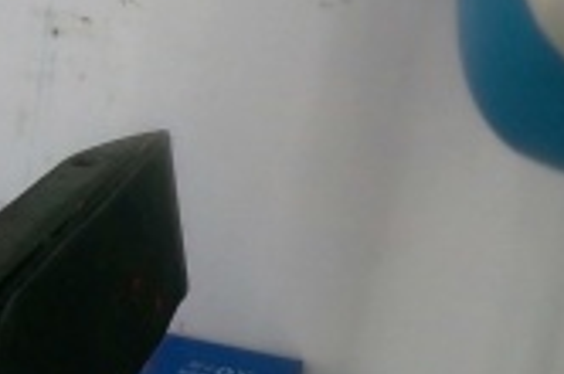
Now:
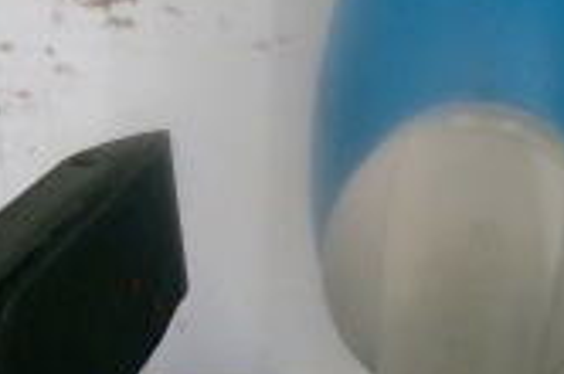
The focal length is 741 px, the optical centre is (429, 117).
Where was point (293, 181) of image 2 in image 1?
[335, 143]
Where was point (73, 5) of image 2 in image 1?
out of view
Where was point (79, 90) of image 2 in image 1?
[141, 23]
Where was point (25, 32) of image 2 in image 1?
out of view
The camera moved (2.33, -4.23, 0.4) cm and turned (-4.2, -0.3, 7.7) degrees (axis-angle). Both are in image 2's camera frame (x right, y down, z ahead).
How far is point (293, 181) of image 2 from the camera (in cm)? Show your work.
In image 1: (335, 143)
Lens distortion: small
Without the rotation = (335, 143) rotated by (4.2, 0.3, -7.7) degrees = (340, 101)
Parallax in y = 101 - 181 = -80 px
Pixels from centre = 101 - 117 = -16 px
Depth = (focal length · move down - pixels from centre · move ahead) / parallax = (741 · (-4.23) - (-16) · 0.4) / (-80) = (-3134.43 - (-6.4)) / (-80) = -3128.03 / (-80) = 39.1 cm
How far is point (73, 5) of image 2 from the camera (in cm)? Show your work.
In image 1: out of view, so can't triangulate
Depth ≈ 36.5 cm
